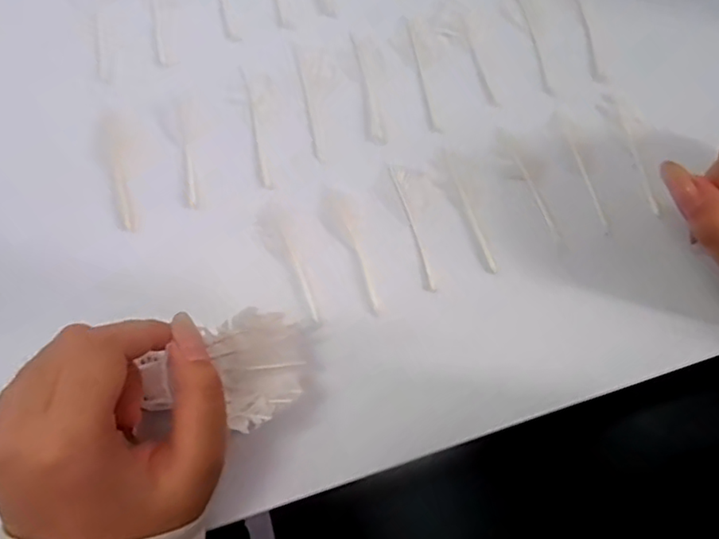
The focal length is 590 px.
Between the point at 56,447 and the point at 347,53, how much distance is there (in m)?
0.237

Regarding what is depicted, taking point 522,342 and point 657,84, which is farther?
point 657,84

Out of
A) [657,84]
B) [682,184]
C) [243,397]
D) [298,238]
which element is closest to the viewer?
[682,184]

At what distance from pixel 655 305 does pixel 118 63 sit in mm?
314

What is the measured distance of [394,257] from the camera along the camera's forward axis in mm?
300

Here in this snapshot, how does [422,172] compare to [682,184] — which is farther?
[422,172]

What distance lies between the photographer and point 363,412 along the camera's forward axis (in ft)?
0.943

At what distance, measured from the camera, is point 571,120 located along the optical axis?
1.013 ft

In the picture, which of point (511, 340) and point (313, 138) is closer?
point (511, 340)

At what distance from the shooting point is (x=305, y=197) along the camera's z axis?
1.023 feet

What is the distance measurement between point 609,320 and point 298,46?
8.77 inches

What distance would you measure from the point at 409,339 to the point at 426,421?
0.041 metres

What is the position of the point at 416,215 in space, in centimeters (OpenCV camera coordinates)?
(3.0, -2.8, 30.4)

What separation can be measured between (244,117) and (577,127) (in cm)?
17.9

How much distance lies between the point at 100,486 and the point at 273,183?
16.4 cm

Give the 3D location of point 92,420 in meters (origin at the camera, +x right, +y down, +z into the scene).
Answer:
(-0.097, 0.055, 0.222)

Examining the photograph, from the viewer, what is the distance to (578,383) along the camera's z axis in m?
0.281

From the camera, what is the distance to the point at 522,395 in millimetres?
282

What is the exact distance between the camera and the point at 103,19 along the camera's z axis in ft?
1.123

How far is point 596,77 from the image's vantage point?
1.029 feet

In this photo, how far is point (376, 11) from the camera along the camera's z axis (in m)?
0.334

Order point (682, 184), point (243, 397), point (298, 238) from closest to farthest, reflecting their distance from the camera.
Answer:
point (682, 184)
point (243, 397)
point (298, 238)

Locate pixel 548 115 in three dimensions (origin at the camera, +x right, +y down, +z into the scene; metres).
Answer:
(0.101, -0.082, 0.310)
